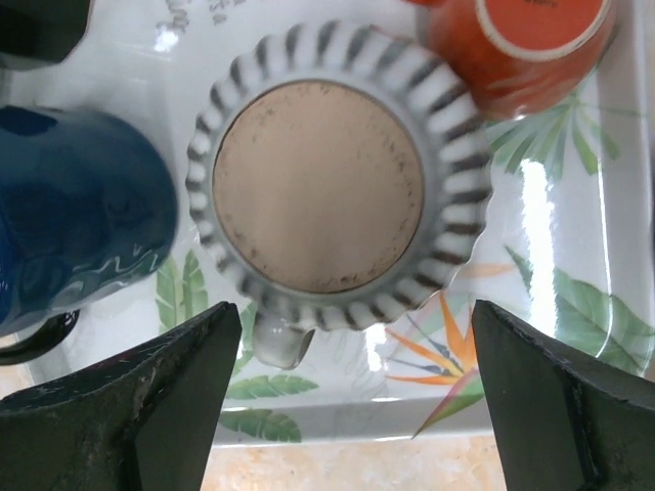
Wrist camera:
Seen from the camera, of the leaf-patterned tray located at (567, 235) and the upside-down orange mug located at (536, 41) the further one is the leaf-patterned tray.
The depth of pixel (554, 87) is 13.5 cm.
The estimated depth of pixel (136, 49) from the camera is 20.9 cm.
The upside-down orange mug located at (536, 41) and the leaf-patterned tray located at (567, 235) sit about 9.1 cm from each other.
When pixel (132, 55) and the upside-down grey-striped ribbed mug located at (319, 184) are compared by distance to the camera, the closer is the upside-down grey-striped ribbed mug located at (319, 184).
